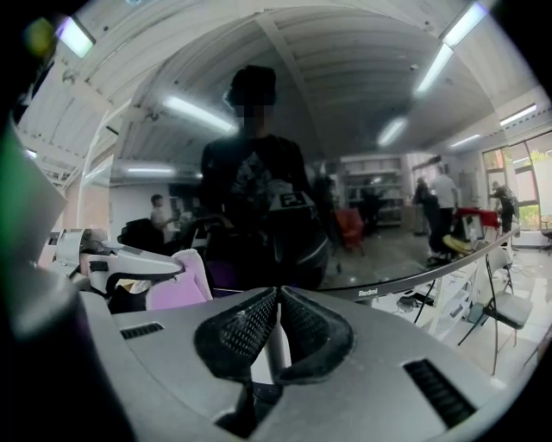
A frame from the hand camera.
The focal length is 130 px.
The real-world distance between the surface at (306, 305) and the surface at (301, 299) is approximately 0.8 cm.
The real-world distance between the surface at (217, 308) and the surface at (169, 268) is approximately 8.7 cm.
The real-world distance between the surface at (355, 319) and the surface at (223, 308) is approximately 7.2 cm.
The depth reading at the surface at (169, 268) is 10.6 cm.
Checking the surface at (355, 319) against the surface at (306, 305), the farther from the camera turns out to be the surface at (306, 305).
